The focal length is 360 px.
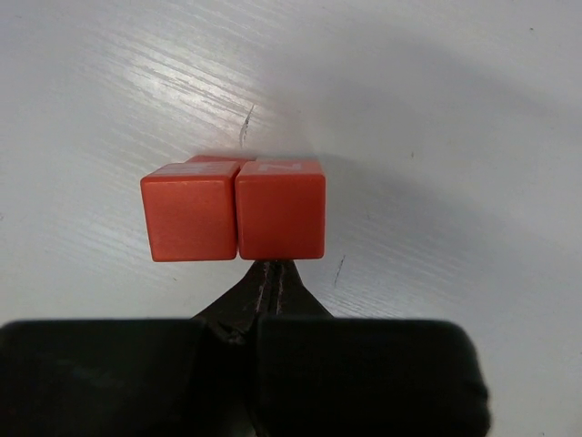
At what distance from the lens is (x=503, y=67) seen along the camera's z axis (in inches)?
6.32

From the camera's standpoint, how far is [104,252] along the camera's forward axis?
18.5 centimetres

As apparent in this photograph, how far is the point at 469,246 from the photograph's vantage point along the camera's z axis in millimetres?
188

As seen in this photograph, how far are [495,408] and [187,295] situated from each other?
20.4 cm

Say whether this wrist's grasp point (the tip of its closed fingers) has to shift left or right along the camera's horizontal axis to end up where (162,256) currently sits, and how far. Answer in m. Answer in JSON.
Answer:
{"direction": "left", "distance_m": 0.038}

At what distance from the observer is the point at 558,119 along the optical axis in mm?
169

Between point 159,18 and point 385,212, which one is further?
point 385,212

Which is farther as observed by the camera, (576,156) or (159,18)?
(576,156)

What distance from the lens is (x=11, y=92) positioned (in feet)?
0.522

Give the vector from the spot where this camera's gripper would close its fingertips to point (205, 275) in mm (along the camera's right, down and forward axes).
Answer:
(-40, 12, 41)

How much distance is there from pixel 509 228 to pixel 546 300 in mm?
54

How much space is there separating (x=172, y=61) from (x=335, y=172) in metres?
0.089

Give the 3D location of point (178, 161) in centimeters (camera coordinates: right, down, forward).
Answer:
(-5.4, -2.9, 17.1)

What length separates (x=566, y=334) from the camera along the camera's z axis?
208 millimetres

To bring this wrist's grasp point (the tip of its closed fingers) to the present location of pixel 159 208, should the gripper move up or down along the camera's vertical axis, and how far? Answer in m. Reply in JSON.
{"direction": "up", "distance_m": 0.021}

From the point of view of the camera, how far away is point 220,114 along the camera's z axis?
16.4 cm

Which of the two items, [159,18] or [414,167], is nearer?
[159,18]

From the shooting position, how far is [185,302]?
0.641ft

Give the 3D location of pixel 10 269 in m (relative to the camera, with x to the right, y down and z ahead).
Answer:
(-0.148, 0.025, 0.187)

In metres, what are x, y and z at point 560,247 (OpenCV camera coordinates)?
(0.145, 0.014, 0.190)

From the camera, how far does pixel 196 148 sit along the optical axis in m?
0.169

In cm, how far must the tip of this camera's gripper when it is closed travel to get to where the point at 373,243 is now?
6.2

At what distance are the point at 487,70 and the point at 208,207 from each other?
0.140 meters

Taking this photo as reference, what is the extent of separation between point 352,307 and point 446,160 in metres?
0.091

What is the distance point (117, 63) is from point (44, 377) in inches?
6.32
